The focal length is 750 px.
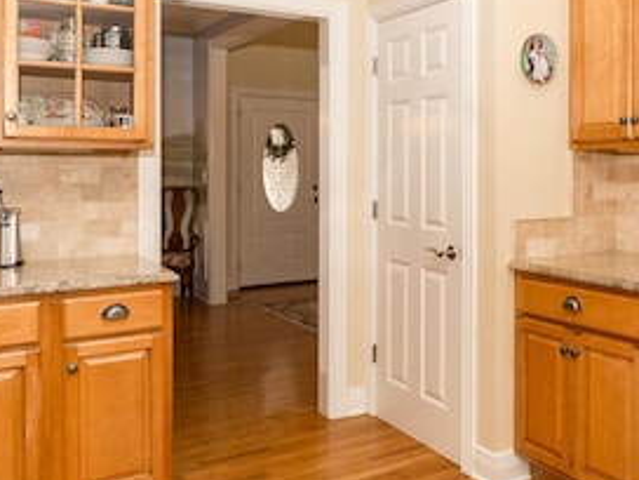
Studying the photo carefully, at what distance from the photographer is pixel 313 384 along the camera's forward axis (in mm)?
4599

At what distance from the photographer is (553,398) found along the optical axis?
115 inches

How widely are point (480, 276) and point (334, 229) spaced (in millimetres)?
1005

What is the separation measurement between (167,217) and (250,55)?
6.06ft

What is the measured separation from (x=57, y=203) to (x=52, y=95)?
1.79ft

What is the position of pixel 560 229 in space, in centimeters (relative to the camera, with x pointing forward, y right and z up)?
(316, 106, 5)

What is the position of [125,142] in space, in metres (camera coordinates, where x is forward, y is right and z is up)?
(3.02, -0.74, 0.39)

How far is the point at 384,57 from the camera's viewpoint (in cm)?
375

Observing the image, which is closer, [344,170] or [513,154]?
[513,154]

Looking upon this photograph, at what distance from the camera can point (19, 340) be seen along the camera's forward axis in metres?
2.70

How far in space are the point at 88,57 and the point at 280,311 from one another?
13.3 feet

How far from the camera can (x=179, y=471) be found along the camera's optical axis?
3428 millimetres

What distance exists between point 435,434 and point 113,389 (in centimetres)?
146

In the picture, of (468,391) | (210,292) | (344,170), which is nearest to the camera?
(468,391)

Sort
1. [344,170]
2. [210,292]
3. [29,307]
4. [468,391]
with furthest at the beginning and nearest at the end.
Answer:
1. [210,292]
2. [344,170]
3. [468,391]
4. [29,307]

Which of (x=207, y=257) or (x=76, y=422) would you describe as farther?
(x=207, y=257)

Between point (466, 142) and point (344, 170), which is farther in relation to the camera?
point (344, 170)

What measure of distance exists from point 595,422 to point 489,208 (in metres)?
0.91

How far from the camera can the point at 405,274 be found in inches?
144

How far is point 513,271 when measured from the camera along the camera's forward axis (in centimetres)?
306

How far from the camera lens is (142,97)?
2999 mm

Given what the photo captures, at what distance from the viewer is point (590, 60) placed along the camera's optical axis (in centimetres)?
296

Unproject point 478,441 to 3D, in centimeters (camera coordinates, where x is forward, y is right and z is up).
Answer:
(320, 68, -84)
